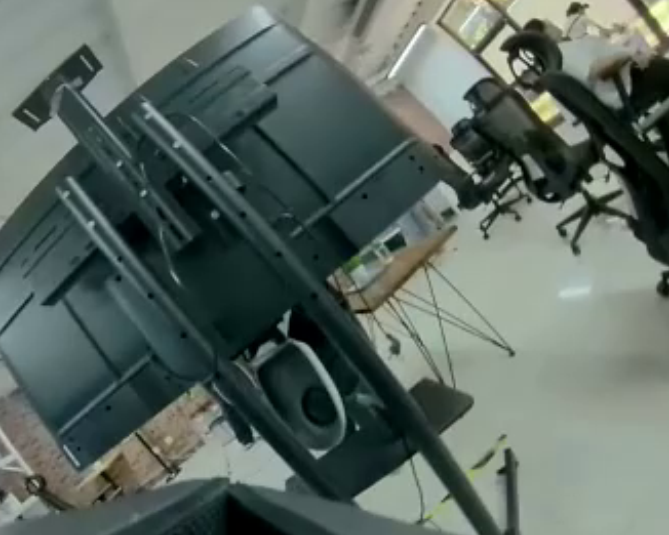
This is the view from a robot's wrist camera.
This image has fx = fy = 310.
distance from camera to the surface at column 358, row 435? Round it. -> The camera is 30 in from the surface at column 358, row 435.
What's the depth to the surface at column 29, row 72? Round it. -> 44 in from the camera.
How far is the surface at column 374, row 408 from where the picture was taken? Round it. -> 29 in from the camera.
What's the distance to the surface at column 146, row 101 from the camera position? Round it. -> About 26 in.
Which one is closer to the lens, the surface at column 109, row 413 or the surface at column 485, row 158, in this image? -> Should be the surface at column 109, row 413.
What's the depth of the surface at column 497, row 203 in this frame? Round it. -> Looks like 144 in.
